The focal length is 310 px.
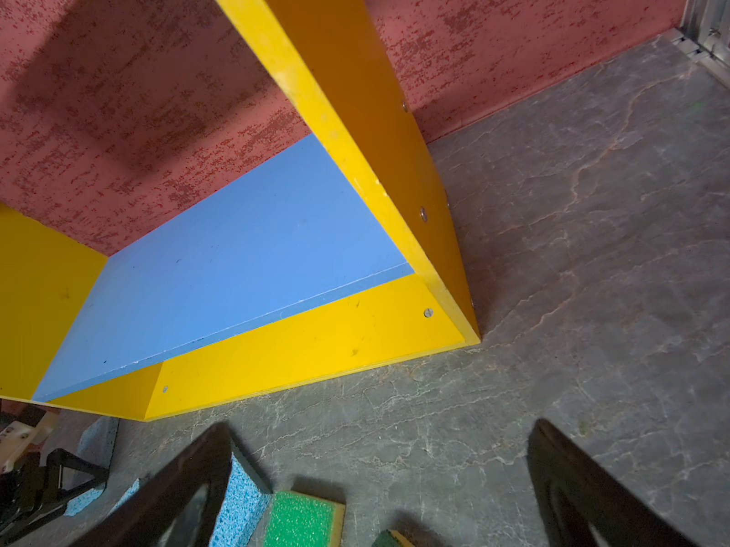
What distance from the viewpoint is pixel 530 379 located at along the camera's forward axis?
0.817ft

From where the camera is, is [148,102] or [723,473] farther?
[148,102]

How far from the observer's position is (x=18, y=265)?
15.79 inches

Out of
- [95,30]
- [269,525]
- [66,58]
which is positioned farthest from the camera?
[66,58]

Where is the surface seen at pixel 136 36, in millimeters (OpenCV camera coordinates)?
(-275, -267, 371)

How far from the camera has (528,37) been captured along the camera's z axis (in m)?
0.363

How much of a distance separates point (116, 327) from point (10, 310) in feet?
0.509

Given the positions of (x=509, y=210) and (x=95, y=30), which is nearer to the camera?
(x=509, y=210)

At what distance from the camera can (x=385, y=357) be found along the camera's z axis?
0.313 metres

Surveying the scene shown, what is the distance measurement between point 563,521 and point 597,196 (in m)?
0.300

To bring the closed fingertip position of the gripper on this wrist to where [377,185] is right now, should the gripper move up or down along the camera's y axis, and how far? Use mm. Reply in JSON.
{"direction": "up", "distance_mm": 85}

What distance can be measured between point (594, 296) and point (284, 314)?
252 mm

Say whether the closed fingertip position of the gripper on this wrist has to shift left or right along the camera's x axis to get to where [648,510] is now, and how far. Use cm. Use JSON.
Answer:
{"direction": "right", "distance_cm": 5.5}

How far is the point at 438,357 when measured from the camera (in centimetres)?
29.6

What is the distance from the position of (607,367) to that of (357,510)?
0.231 m

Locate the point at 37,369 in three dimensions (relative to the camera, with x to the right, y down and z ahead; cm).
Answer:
(-40.3, 11.1, 39.2)

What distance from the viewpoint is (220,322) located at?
254 mm

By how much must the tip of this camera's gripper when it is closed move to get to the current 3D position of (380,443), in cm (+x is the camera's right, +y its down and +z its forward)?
(1.3, 9.9, 19.3)

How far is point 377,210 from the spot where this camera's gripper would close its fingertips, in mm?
93

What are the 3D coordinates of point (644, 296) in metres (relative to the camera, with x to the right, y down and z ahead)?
(0.218, 0.016, 0.233)

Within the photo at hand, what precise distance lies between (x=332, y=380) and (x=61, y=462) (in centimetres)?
38.6

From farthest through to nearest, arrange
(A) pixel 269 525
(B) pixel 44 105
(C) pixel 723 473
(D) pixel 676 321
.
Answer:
(B) pixel 44 105 → (A) pixel 269 525 → (D) pixel 676 321 → (C) pixel 723 473

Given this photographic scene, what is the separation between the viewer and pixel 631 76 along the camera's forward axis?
0.326 m

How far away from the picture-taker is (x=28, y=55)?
1.280 ft

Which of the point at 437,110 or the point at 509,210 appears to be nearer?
the point at 509,210

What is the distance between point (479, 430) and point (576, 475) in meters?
0.200

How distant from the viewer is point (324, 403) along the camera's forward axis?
0.339 meters
